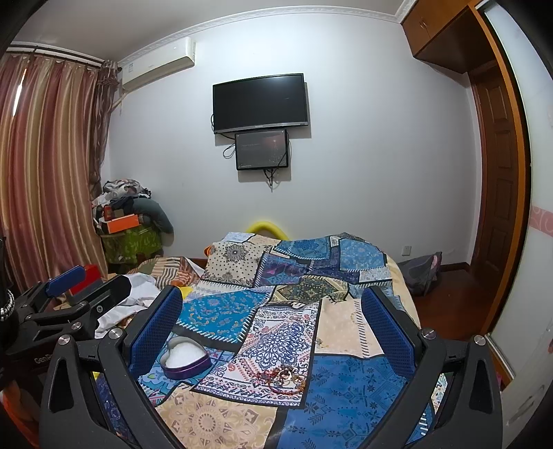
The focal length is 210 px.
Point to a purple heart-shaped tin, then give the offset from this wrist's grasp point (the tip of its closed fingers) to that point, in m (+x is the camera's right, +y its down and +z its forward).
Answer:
[185, 357], offset (-0.168, 0.220, 0.215)

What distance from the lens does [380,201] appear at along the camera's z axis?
1537 millimetres

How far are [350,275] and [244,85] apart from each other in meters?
1.523

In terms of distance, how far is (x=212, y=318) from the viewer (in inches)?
19.75

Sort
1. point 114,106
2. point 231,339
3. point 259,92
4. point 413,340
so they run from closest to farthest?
point 413,340 → point 231,339 → point 259,92 → point 114,106

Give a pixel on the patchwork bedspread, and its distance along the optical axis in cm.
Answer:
(348, 386), 24.2 cm

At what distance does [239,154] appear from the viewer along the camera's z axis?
1.536 metres

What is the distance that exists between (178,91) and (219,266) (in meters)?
1.682

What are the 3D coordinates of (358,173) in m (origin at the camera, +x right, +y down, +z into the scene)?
(0.683, -0.427, 1.508)

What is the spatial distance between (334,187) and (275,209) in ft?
1.596

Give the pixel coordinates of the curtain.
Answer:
(45, 172)

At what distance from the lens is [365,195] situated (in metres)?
1.546

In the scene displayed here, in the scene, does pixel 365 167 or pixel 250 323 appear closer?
pixel 250 323

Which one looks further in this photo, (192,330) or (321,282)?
(321,282)

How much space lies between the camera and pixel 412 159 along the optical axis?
1.392 meters

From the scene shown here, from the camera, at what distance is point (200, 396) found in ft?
0.774

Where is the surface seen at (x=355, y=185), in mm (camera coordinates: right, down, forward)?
(668, -330, 1539)

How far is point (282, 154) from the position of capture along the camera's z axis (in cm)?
149.1

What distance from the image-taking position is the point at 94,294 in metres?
0.106

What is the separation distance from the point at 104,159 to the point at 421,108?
312.0 cm
